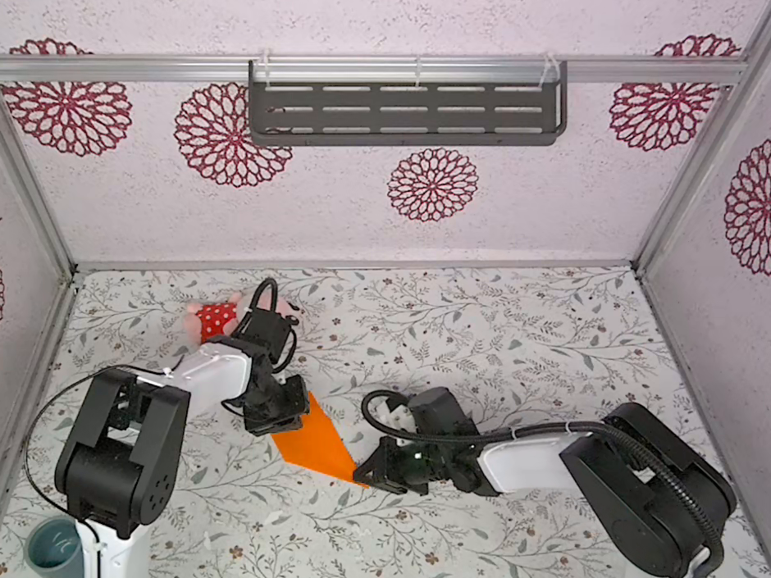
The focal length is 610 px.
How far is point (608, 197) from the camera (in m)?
1.169
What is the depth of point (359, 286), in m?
1.213
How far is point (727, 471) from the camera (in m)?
1.006
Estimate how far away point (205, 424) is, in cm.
101.1
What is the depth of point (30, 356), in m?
1.156
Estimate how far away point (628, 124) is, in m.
1.050
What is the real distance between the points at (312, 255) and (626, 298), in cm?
62.7
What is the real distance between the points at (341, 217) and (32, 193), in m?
0.572
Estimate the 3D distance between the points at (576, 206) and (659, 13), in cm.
36.3
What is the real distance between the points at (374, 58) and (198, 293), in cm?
54.0
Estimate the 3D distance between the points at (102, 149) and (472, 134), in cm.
63.7
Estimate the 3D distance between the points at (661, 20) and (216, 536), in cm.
101.2
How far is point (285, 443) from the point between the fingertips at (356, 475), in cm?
12.5
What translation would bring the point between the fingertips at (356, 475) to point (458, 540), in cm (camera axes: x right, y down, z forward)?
14.5, 8.0, -5.8
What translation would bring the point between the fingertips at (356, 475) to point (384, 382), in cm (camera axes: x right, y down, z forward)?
5.4, -13.4, 11.9
